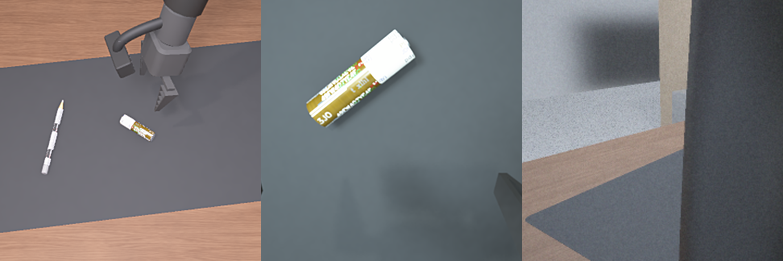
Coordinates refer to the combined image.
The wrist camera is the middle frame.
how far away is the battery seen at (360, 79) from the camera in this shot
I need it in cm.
15.5 centimetres
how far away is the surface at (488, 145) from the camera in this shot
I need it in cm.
18.0 centimetres
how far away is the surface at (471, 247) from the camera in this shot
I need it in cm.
19.8 centimetres
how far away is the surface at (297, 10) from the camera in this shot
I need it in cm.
16.4 centimetres
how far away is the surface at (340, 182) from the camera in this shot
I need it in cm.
19.0 centimetres
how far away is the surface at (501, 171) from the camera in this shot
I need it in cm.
18.4 centimetres
